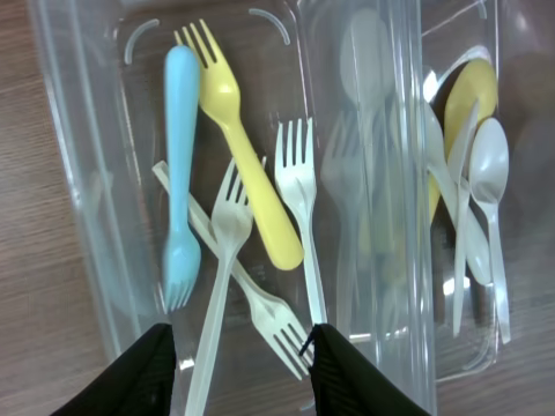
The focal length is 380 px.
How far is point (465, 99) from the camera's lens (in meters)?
0.252

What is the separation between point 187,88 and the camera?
20.7cm

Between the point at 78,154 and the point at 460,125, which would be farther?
the point at 460,125

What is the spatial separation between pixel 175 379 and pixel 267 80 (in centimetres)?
21.2

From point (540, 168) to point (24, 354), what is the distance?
387mm

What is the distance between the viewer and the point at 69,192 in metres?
0.221

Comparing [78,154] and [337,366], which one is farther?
[78,154]

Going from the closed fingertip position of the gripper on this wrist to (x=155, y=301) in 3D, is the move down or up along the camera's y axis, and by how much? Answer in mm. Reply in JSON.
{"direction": "down", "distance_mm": 28}

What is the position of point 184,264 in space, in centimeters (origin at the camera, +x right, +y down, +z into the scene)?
(-5.8, 3.5, 23.1)

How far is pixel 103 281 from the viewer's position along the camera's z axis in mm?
235

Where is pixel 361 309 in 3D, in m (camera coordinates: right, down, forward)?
(0.060, 0.074, 0.278)

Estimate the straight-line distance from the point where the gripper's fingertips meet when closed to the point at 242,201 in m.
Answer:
0.152

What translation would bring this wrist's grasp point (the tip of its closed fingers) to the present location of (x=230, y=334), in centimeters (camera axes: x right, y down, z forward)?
(-2.4, 5.5, 16.5)

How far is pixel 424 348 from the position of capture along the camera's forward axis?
29.5 cm

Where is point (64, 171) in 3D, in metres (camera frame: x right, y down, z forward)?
(-0.130, -0.022, 0.218)

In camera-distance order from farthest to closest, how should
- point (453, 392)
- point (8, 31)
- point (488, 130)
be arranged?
point (453, 392)
point (488, 130)
point (8, 31)

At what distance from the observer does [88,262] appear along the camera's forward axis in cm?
23.1

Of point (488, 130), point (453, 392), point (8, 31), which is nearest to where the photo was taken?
point (8, 31)

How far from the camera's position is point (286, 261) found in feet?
0.815

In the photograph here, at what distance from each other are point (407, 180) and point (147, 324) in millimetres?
200

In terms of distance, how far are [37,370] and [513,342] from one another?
0.359 m

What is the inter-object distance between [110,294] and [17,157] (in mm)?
101

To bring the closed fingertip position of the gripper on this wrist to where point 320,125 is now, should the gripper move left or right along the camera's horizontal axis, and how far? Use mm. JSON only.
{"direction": "right", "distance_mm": 36}

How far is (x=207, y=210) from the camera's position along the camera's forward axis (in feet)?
0.789

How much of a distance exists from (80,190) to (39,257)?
1.97 inches

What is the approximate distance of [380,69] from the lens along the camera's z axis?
0.816 ft

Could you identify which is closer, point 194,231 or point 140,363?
point 140,363
